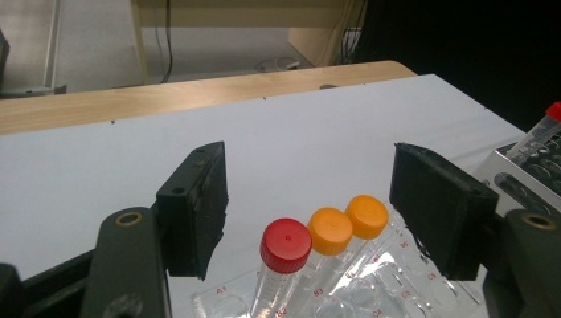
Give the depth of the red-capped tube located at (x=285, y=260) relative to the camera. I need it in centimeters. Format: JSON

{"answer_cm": 11.3}

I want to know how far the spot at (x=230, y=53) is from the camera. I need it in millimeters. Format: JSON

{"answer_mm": 2075}

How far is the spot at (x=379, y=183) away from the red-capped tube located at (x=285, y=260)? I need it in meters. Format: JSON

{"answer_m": 0.251}

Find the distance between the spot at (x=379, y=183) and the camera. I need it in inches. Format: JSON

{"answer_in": 13.3}

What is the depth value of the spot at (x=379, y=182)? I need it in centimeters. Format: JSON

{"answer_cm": 33.9}

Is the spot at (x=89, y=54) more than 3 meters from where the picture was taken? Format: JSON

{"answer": false}

